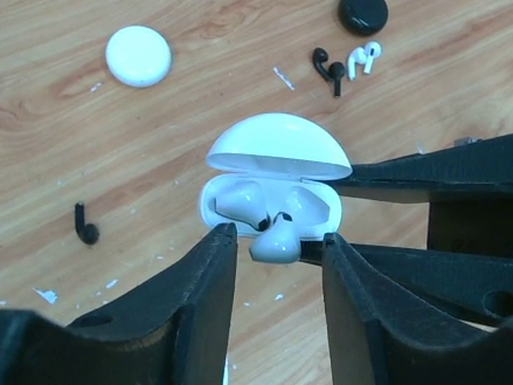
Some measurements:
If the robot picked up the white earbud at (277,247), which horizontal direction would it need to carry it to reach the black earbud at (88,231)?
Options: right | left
left
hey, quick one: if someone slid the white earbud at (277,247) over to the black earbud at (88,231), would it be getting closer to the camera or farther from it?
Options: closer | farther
farther
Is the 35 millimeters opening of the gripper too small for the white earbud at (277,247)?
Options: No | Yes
No
